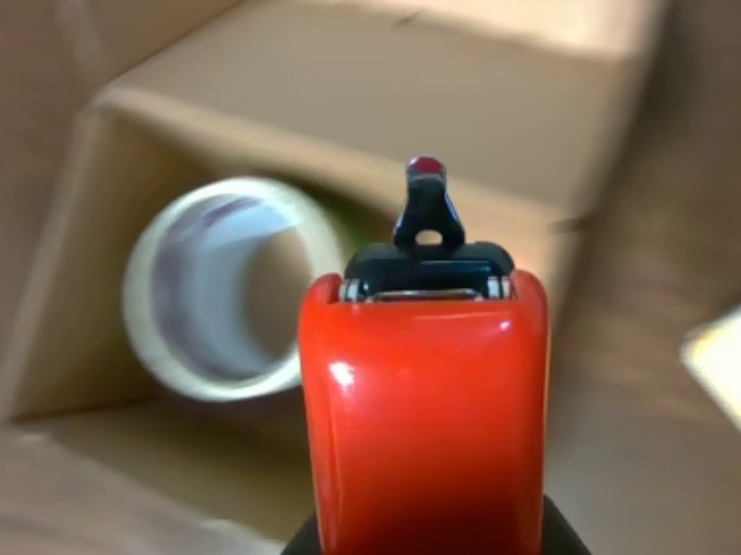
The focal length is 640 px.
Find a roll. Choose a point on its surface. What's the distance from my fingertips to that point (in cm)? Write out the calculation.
Where the fingertips would meet: at (445, 545), depth ≈ 9.5 cm
Roll: at (218, 291), depth ≈ 31.0 cm
Ahead = object depth - fingertip depth = 31.0 - 9.5 = 21.5 cm
Right of the fingertips ≈ -11.0 cm
Down from the fingertips ≈ -4.4 cm
Distance = sqrt(ahead^2 + right^2 + down^2) = sqrt(21.5^2 + (-11.0)^2 + (-4.4)^2) = 24.5 cm
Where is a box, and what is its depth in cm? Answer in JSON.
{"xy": [336, 103], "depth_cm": 25.7}
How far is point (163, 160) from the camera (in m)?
0.29
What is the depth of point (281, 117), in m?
0.24
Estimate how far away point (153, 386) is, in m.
0.33
